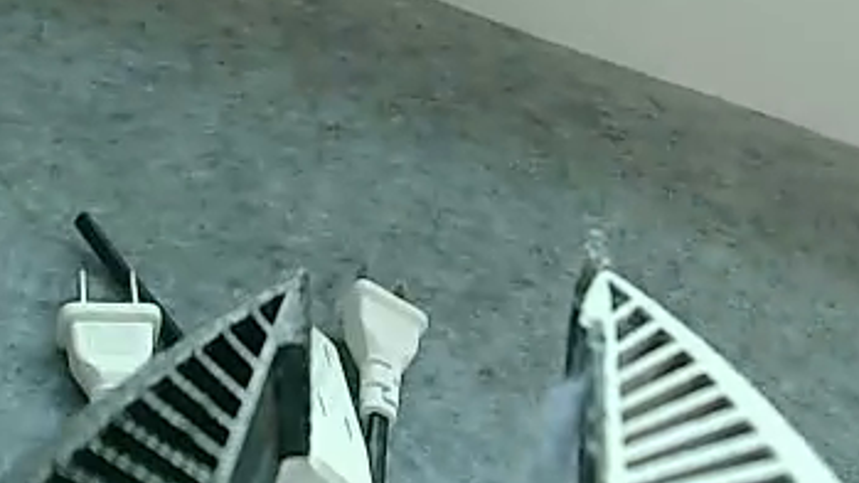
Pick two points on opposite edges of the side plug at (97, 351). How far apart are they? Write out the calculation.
Physical span ≈ 2.0 cm
Opposite edges: (81, 387), (119, 304)
Span in the image = √((119 − 81)² + (387 − 304)²) = 91 px
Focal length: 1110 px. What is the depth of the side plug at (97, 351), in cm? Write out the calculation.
Depth = focal length × physical span ÷ span in the image = 1110 × 2.0 ÷ 91 = 24.4 cm
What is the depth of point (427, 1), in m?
0.447
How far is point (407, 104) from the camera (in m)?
0.384
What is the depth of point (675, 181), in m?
0.395
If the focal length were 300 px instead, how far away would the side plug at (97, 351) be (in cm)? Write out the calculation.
Depth = focal length × physical span ÷ span in the image = 300 × 2.0 ÷ 91 = 6.6 cm
